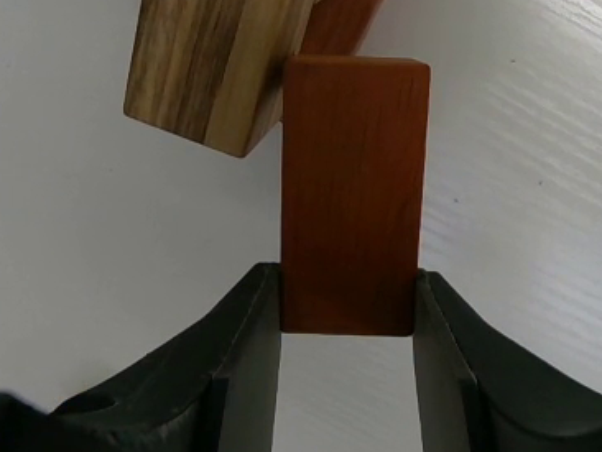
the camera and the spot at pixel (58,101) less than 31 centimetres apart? yes
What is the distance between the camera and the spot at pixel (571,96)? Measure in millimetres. 190 millimetres
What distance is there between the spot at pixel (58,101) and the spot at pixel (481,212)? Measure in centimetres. 15.3 centimetres
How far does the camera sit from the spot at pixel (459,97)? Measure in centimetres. 19.9 centimetres
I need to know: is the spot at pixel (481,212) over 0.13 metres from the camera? yes
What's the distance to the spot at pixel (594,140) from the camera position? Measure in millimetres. 194 millimetres
